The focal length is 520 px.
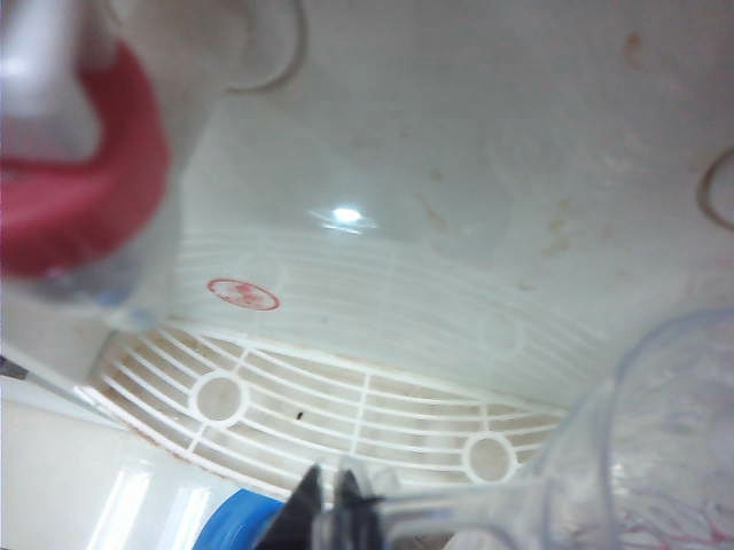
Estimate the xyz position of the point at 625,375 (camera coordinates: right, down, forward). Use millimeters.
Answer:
(87, 35, 183)

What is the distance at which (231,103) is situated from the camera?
0.316ft

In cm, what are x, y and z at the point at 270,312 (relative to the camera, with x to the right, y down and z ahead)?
(-4.1, 1.4, 19.9)

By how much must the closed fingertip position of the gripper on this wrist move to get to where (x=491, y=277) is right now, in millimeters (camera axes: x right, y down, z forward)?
(40, -38, 44)

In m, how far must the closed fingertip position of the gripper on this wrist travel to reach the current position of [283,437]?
0.132

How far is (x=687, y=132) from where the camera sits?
0.082m

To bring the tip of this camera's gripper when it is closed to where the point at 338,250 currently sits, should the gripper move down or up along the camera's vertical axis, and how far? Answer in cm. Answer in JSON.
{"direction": "up", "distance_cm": 4.5}

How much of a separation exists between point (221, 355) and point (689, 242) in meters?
0.183

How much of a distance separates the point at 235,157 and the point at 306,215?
0.024 m

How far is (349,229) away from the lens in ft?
0.428

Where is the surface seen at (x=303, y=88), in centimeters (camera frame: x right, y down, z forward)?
(-1.3, -3.2, 8.9)

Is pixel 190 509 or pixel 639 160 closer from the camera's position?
pixel 639 160

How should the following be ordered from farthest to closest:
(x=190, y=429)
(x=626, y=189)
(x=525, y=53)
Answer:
(x=190, y=429), (x=626, y=189), (x=525, y=53)

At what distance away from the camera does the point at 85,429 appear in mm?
659

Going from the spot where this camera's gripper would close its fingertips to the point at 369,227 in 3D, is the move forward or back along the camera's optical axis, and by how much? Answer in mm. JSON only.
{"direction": "forward", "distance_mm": 33}

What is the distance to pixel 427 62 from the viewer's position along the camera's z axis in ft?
0.262

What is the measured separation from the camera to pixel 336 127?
0.318 feet

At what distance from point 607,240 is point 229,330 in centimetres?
16.6

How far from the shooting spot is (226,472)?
211 mm

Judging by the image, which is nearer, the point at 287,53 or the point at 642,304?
the point at 287,53

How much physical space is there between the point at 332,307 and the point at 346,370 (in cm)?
5.9

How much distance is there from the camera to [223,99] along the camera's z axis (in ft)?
0.313

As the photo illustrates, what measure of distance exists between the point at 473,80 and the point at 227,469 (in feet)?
0.609

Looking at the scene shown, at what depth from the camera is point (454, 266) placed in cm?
13.7

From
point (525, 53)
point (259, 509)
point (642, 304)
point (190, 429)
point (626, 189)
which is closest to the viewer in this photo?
point (525, 53)
